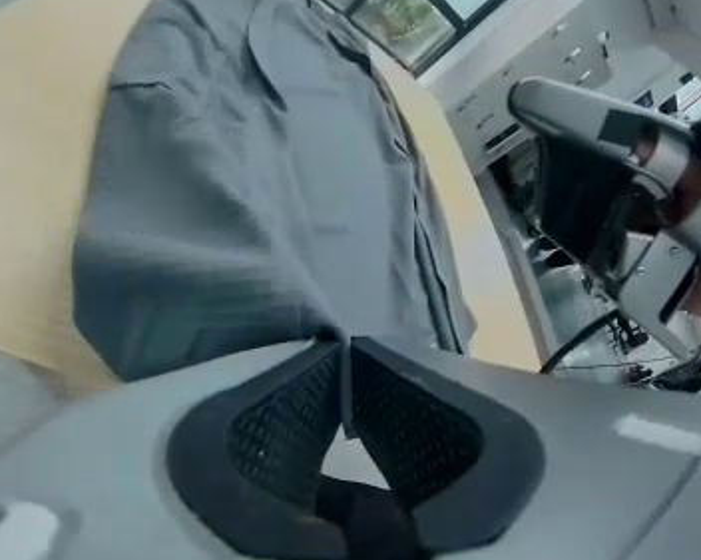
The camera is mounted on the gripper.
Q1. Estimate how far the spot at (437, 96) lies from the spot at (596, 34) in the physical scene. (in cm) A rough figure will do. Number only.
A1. 135

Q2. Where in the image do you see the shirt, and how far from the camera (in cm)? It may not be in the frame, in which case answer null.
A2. (255, 150), 30 cm

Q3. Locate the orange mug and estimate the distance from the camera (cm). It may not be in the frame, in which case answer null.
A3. null

